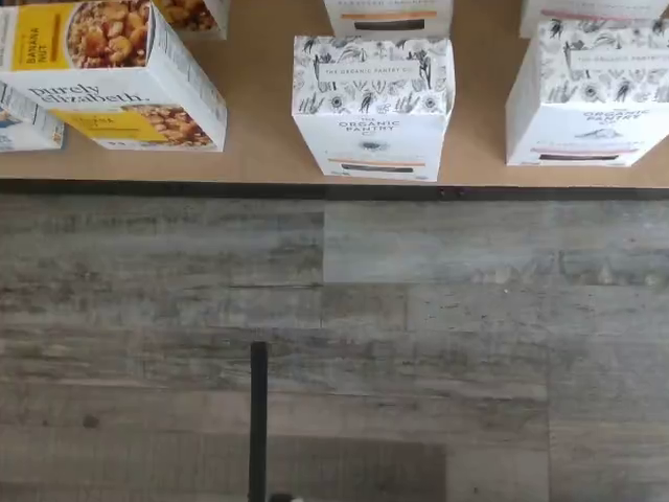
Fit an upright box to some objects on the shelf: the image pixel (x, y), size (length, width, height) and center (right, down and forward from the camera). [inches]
white cracker box: [363, 108], [4.8, 2.6, 7.6], [1.6, -4.5, 22.4] in

